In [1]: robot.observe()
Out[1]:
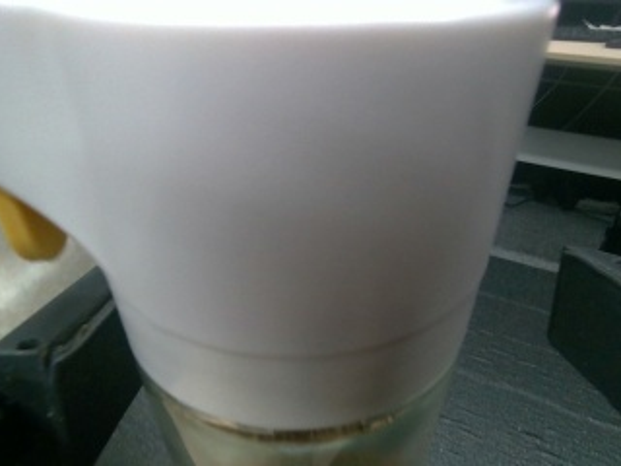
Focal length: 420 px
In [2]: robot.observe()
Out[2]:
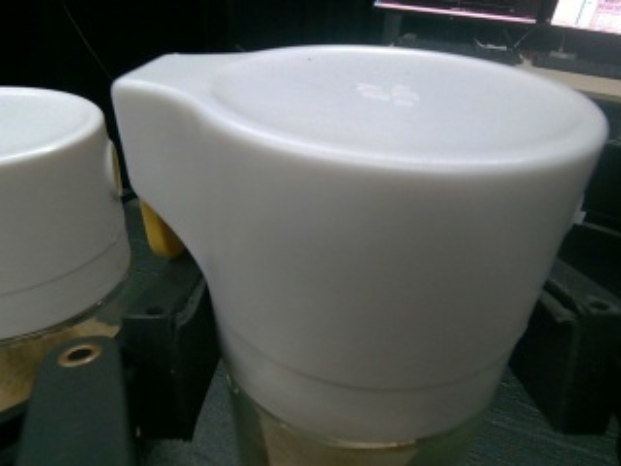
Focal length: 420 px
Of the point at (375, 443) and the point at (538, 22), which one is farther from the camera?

the point at (538, 22)

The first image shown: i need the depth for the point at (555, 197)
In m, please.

1.71m

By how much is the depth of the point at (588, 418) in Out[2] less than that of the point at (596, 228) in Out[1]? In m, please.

1.49m

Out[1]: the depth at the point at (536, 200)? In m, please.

1.75m

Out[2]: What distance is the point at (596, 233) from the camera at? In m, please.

1.20m

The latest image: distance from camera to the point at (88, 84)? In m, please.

1.32m

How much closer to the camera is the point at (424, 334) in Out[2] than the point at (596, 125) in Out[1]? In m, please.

1.40m

